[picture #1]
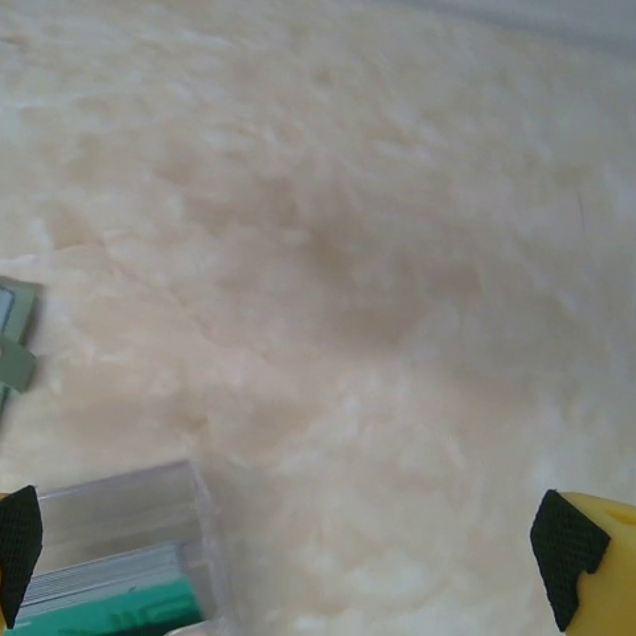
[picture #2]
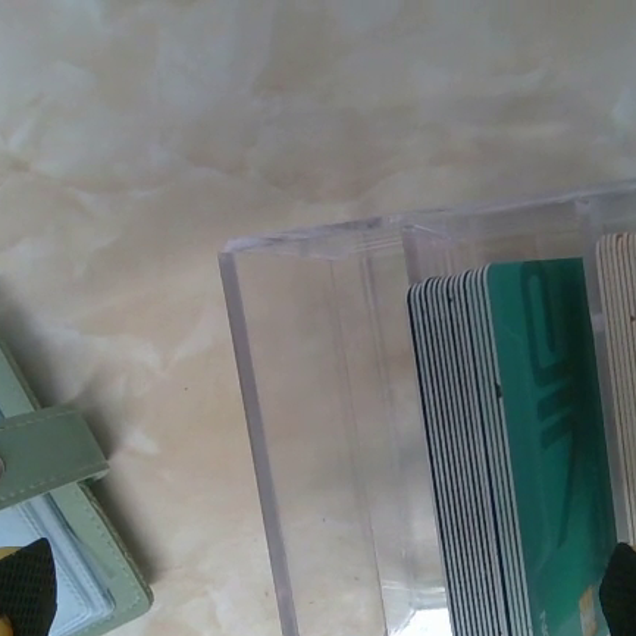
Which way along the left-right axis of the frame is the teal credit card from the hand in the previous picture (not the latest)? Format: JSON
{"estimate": "left"}
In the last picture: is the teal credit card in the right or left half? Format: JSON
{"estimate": "right"}
